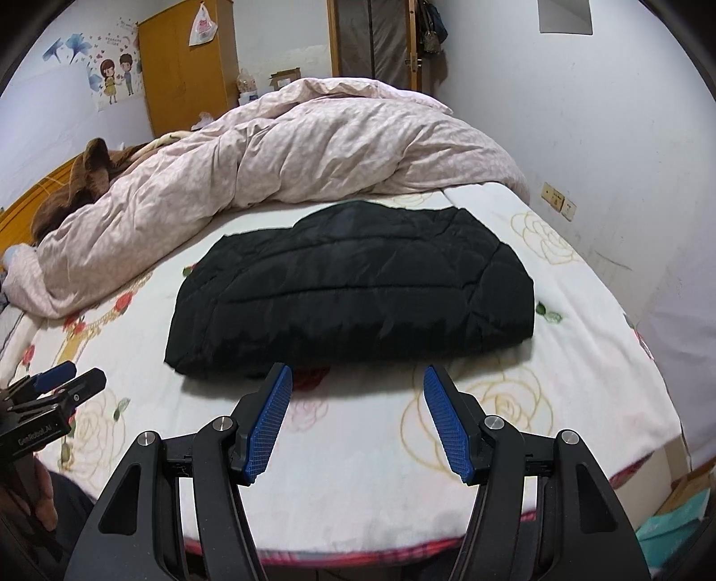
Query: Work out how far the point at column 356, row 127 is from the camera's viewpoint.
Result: 58.9 cm.
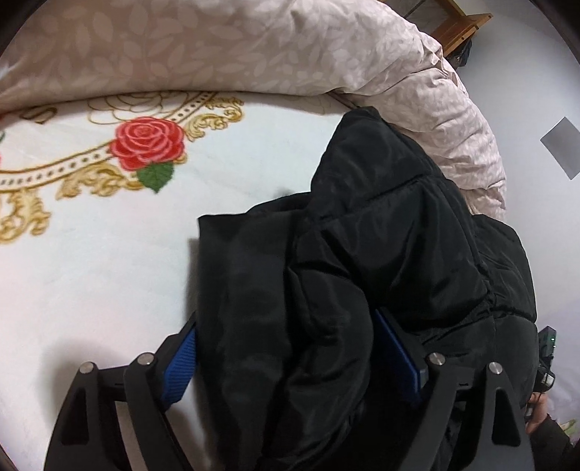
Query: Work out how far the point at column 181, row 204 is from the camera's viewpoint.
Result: 13.2 cm.
